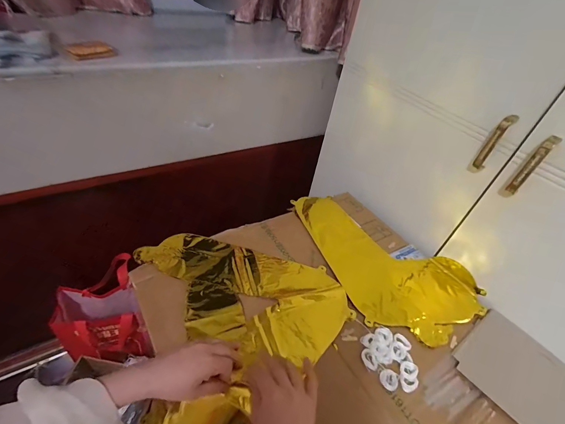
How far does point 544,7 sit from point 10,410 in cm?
89.8

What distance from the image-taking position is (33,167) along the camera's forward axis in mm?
620

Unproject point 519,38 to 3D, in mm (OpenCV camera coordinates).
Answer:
(401, -296, 506)

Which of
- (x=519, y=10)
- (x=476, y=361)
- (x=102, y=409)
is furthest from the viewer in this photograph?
(x=476, y=361)

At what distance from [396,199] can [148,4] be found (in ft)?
4.017

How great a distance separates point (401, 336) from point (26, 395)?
52.8 cm

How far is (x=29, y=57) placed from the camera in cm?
59.3

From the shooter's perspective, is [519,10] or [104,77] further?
[104,77]

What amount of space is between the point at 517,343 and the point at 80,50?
1097 millimetres

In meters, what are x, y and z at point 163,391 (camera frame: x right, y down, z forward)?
(-0.149, 0.224, 0.366)

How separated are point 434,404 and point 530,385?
0.253 metres

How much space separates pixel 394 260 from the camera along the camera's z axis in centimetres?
66.4

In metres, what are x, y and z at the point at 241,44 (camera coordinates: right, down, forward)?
(-0.182, -0.730, 1.234)

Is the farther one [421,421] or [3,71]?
[3,71]

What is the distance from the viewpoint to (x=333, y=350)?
1.638ft

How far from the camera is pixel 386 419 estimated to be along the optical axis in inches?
17.28

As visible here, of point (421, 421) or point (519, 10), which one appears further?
point (519, 10)

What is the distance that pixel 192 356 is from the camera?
1.271 ft

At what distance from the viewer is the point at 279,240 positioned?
640 mm

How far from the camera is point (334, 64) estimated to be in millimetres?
900

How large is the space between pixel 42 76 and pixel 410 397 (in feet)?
2.943

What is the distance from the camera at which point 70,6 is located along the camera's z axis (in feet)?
3.305

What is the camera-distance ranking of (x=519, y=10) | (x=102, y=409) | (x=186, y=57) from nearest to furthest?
(x=102, y=409) → (x=519, y=10) → (x=186, y=57)
